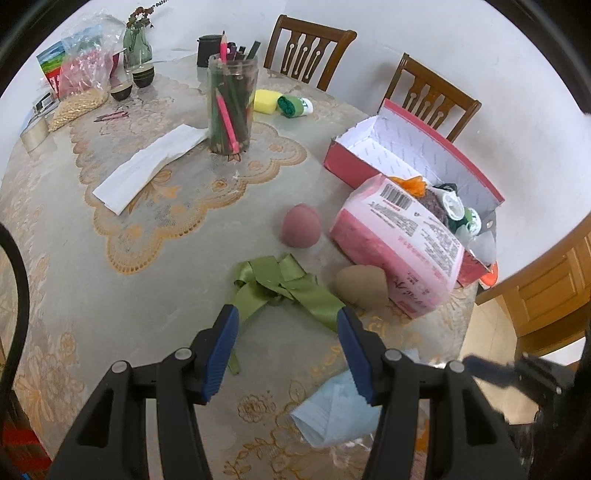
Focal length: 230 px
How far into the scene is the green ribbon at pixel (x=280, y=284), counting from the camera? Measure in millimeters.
Approximately 201 mm
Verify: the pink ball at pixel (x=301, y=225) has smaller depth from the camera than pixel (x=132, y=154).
Yes
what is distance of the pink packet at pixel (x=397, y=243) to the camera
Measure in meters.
Approximately 0.188 m
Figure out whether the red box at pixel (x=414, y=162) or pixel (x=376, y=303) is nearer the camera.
Pixel (x=376, y=303)
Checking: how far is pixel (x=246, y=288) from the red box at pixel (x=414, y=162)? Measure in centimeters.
Approximately 36.9 cm
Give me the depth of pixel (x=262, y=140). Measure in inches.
Approximately 12.4 in
